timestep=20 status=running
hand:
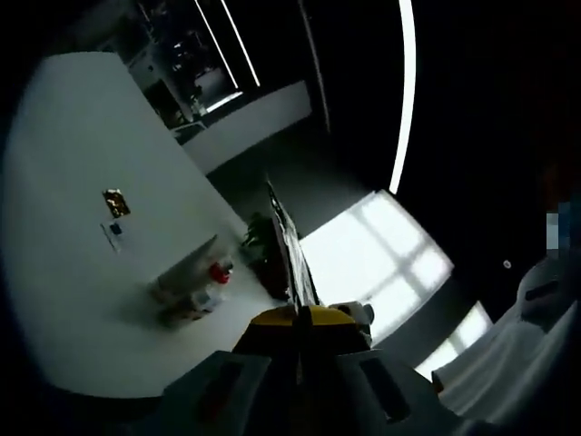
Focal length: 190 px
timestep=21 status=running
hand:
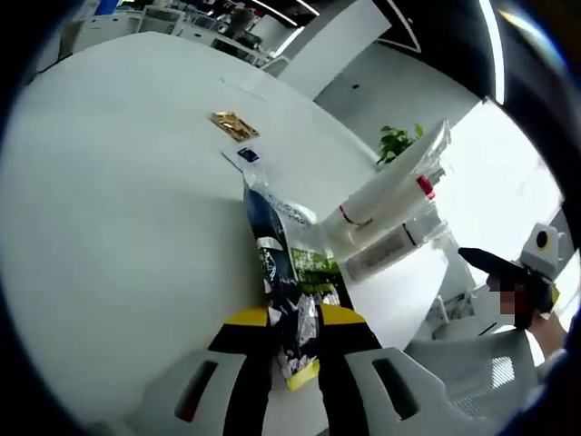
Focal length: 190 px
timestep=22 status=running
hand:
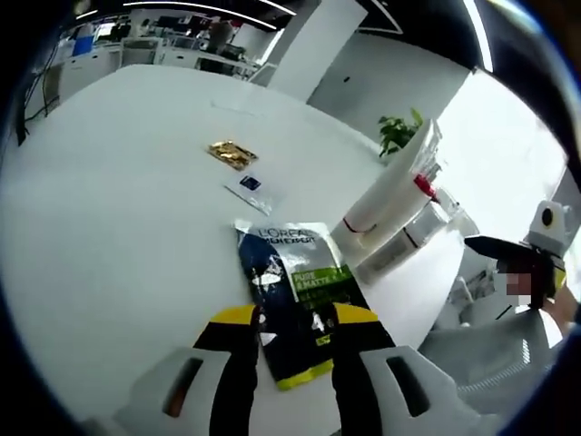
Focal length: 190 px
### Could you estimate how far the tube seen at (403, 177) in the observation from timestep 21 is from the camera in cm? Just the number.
17

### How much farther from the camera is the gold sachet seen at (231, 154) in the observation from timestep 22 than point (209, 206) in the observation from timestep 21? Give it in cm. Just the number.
12

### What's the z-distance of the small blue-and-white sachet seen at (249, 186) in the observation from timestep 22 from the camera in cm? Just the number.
24

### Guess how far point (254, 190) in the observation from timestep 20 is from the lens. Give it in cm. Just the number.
326

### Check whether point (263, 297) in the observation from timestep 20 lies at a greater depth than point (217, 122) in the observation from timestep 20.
Nope

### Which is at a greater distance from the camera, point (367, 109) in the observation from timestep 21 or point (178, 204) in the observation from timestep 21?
point (367, 109) in the observation from timestep 21

